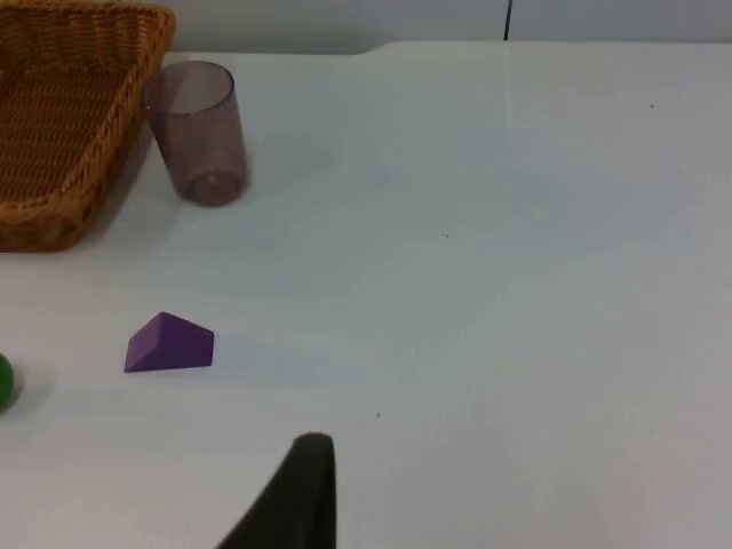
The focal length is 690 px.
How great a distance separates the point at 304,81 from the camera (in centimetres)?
69.4

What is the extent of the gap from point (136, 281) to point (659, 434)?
37.8cm

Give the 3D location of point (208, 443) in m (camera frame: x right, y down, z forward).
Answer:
(-0.098, 0.093, 0.439)

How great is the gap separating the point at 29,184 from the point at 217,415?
292mm

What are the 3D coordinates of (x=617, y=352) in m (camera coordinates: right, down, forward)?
(0.171, 0.040, 0.475)

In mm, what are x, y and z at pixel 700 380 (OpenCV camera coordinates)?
(219, 56, 460)

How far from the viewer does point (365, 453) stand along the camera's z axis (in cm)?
43.1

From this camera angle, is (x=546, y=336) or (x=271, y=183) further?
(x=271, y=183)

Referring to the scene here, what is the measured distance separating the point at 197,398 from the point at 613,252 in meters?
0.325

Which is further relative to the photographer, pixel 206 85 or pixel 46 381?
pixel 206 85

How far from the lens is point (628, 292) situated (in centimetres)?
50.9

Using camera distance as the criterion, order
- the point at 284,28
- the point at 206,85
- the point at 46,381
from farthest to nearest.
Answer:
1. the point at 284,28
2. the point at 206,85
3. the point at 46,381

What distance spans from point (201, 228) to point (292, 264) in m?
0.087

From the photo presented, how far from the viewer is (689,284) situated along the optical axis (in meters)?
0.512

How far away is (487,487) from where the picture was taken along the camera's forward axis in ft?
1.362

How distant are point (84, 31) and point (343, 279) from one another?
1.219ft

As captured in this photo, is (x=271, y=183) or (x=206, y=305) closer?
(x=206, y=305)

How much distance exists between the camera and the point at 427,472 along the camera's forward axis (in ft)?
1.384

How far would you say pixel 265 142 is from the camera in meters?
0.634

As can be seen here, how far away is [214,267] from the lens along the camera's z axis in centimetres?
53.6

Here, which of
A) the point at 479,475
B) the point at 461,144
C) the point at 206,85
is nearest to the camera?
the point at 479,475

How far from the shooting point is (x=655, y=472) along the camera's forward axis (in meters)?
0.419

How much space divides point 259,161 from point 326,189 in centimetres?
7.2
